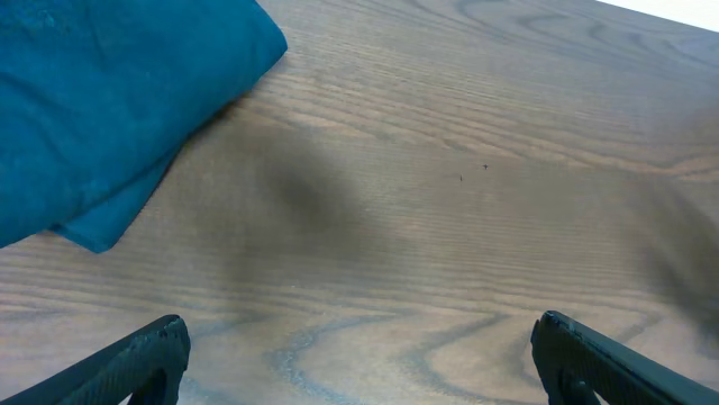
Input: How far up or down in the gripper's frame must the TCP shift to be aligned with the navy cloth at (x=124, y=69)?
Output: Shift 4.4 cm up.
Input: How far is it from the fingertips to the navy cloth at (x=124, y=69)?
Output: Looks like 27.2 cm.
